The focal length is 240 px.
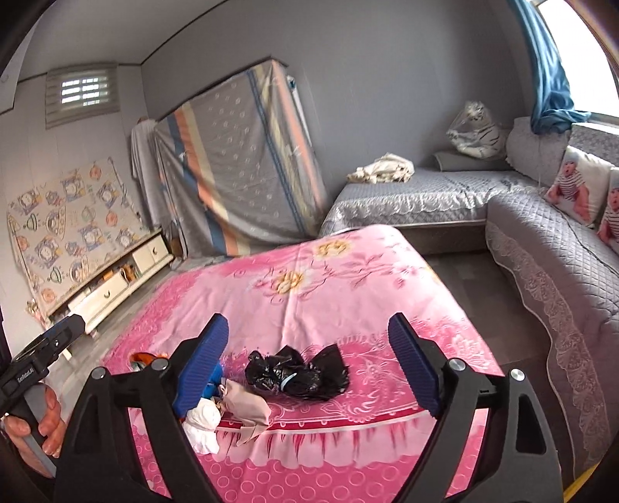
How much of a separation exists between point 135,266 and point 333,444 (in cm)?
277.2

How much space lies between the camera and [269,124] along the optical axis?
165.3 centimetres

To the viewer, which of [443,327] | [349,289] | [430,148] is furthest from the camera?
[430,148]

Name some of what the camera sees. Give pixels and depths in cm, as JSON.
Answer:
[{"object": "beige wad", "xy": [248, 406], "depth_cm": 21.8}, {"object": "black bag", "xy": [298, 373], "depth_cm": 25.1}]

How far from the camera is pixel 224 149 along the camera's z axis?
72.75 inches

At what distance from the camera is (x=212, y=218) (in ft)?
7.19

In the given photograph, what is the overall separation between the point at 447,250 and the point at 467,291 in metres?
0.34

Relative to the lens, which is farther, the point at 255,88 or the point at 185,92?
the point at 185,92

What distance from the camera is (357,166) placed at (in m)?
2.10

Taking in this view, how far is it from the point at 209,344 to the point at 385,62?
94.54 inches

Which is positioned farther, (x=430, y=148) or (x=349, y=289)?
(x=430, y=148)

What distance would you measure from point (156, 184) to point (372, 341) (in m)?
2.87

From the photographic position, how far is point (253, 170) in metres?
1.87

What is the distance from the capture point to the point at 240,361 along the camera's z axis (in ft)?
1.04

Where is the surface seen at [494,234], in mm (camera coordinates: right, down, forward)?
(950, -86, 949)

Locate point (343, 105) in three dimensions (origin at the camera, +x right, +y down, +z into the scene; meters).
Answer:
(0.311, -1.335, 1.874)

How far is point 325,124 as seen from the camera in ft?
6.55

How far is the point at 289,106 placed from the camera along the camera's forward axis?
1.60 m
